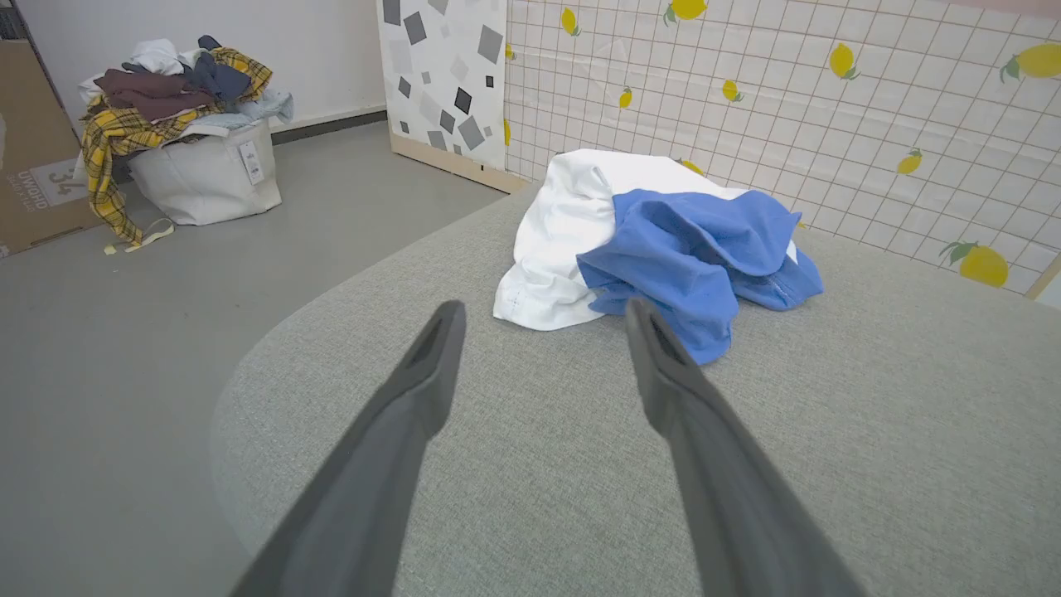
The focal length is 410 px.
Operator: Determine the physical width of the bag. No need to be exact.
Robot: 217 millimetres
Operator: What's the range from the camera to the bag? No need to be exact.
Robot: 1050 millimetres
